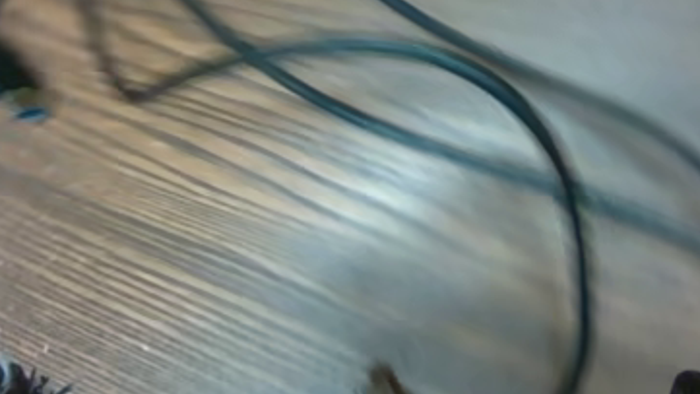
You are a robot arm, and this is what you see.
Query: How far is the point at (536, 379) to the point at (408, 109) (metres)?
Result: The distance from the point at (536, 379) to the point at (408, 109) is 0.101 meters.
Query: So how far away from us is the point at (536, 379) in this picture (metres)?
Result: In this image, the depth of the point at (536, 379) is roughly 0.211 meters.
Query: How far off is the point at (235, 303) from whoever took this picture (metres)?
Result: The camera is separated from the point at (235, 303) by 0.233 meters.
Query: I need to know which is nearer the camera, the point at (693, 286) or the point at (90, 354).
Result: Looking at the point at (693, 286) and the point at (90, 354), the camera sits closer to the point at (693, 286).
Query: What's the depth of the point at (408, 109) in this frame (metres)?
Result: The point at (408, 109) appears at a camera distance of 0.220 meters.
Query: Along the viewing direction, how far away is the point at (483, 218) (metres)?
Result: The point at (483, 218) appears at a camera distance of 0.214 meters.
